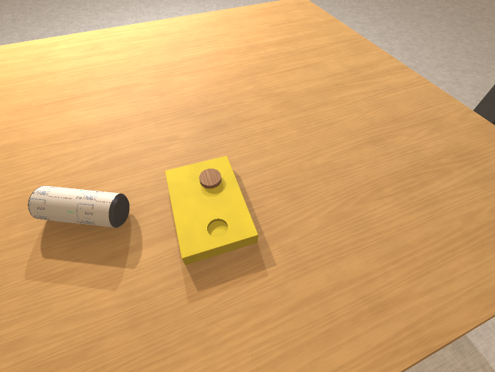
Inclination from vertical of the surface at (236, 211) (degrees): 90
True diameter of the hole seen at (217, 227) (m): 0.031
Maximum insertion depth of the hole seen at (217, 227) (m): 0.007
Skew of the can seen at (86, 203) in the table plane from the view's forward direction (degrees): 83
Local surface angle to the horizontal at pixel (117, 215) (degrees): 89
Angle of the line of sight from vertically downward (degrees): 37
